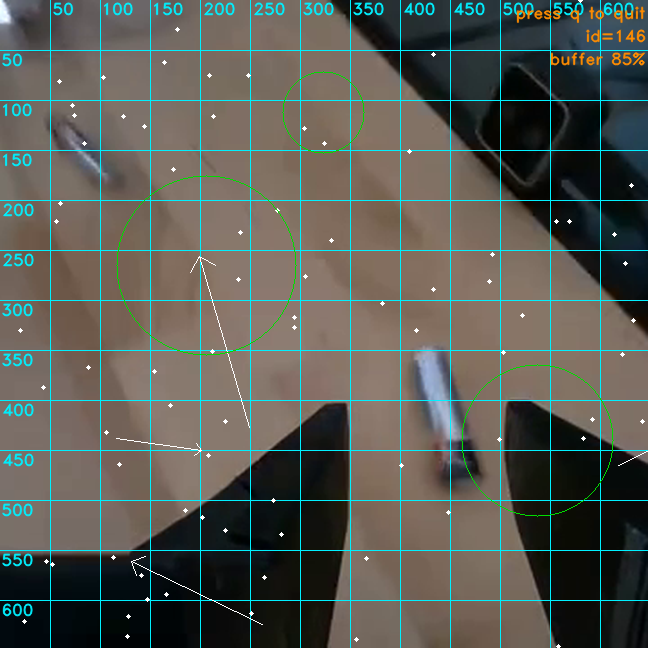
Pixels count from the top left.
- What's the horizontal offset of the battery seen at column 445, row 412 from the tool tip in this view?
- Right: 0.018 meters.
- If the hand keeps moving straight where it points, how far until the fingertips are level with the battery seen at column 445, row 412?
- 0.085 meters.
